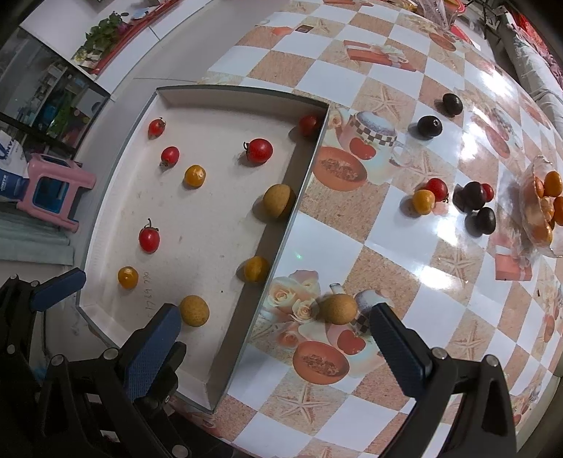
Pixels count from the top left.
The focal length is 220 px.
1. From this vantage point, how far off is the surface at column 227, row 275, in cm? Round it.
The surface at column 227, row 275 is at a depth of 19cm.
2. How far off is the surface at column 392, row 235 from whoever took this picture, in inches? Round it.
The distance from the camera to the surface at column 392, row 235 is 7in.
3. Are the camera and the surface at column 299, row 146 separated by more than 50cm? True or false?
False.
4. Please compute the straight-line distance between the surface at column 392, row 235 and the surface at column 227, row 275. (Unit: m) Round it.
Between the surface at column 392, row 235 and the surface at column 227, row 275, the distance is 0.15m.
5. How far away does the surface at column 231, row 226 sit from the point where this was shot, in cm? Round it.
From where the picture was taken, the surface at column 231, row 226 is about 19cm away.
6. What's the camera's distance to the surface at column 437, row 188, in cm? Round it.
The camera is separated from the surface at column 437, row 188 by 16cm.
